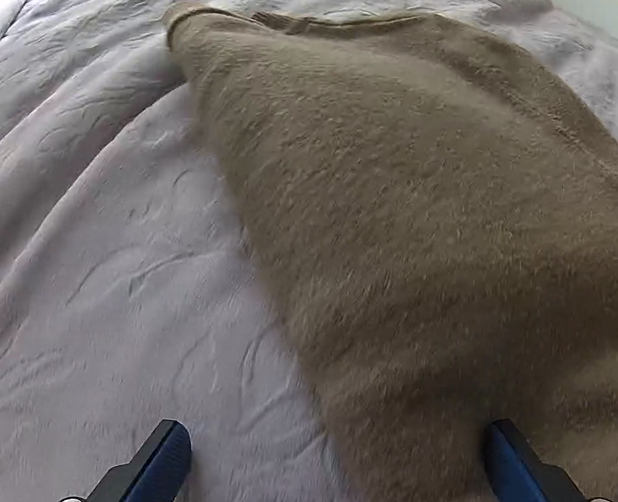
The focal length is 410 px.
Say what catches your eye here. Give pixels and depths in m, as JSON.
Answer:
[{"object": "pale lilac embossed bedspread", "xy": [66, 273], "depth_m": 0.132}]

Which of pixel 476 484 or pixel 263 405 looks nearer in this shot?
pixel 476 484

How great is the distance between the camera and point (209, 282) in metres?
0.14

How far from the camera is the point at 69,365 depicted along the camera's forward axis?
0.368ft

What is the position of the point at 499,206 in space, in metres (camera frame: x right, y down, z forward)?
(0.062, -0.016, 0.124)

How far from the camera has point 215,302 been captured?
132 mm

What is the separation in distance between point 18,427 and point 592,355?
19.1 cm

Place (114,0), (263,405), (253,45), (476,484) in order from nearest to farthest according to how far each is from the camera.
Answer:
(476,484) → (263,405) → (253,45) → (114,0)

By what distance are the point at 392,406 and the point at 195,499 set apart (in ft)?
0.20

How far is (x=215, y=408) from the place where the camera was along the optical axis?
11.0 centimetres

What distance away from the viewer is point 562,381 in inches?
4.18

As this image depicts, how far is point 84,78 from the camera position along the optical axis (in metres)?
0.20

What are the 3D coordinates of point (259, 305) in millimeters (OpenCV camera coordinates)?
(-16, 18, 132)

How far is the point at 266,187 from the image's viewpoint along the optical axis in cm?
13.2

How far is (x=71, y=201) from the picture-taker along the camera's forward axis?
5.93 inches

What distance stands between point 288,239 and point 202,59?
0.10m

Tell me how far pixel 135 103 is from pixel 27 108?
3.41 inches
